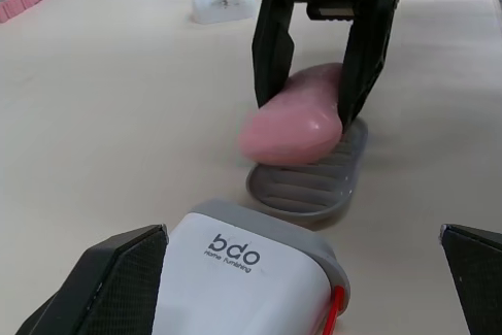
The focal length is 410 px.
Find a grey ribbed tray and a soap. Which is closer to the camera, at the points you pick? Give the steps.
Grey ribbed tray: pixel (309, 176), depth ≈ 20.1 cm
Soap: pixel (295, 125), depth ≈ 16.6 cm
Comparison: 16.6 < 20.1
Answer: soap
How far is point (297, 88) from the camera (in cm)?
18.5
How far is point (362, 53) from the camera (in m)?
0.179
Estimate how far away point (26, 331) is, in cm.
6.0
